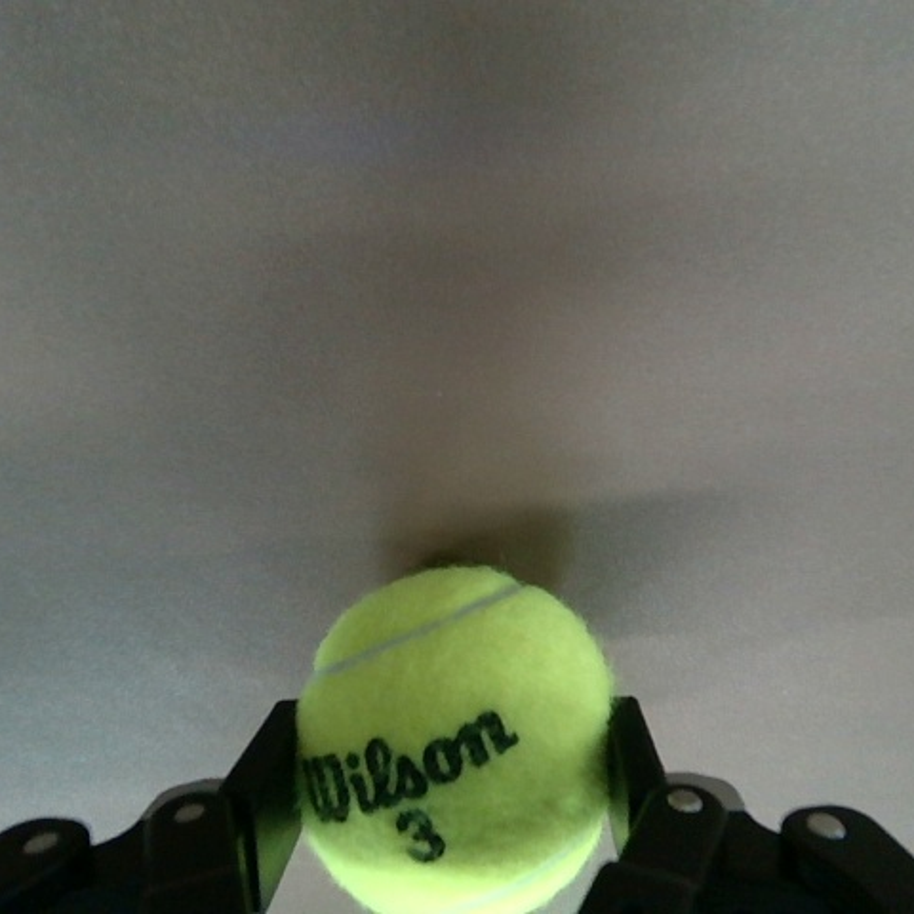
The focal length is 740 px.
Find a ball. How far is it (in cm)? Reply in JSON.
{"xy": [456, 703], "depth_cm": 12.8}
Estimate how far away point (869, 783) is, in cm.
22.7
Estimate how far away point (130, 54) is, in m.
0.103
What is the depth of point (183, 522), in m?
0.158
